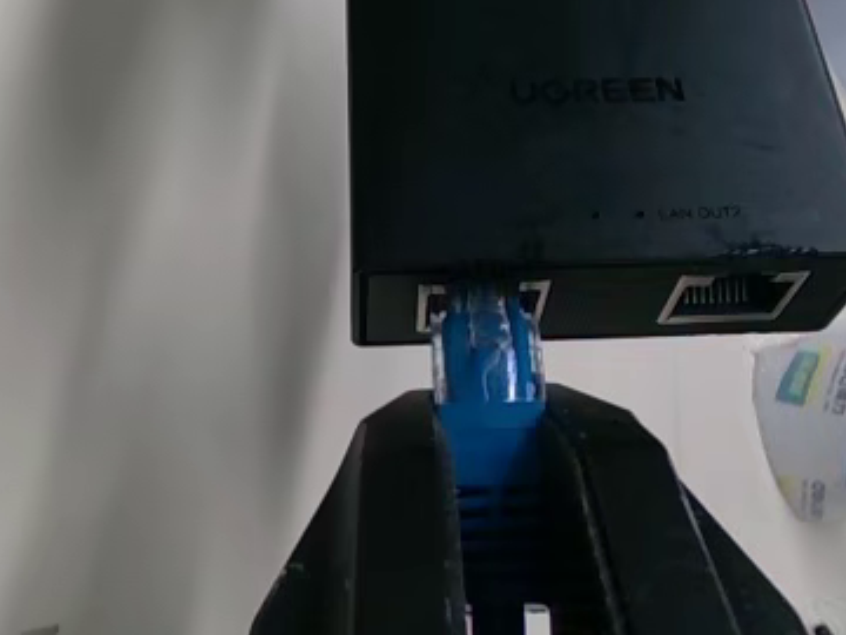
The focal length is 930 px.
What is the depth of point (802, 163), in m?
0.11
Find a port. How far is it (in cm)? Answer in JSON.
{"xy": [703, 297], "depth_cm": 10.9}
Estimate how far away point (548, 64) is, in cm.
11.5
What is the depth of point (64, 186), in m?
0.17
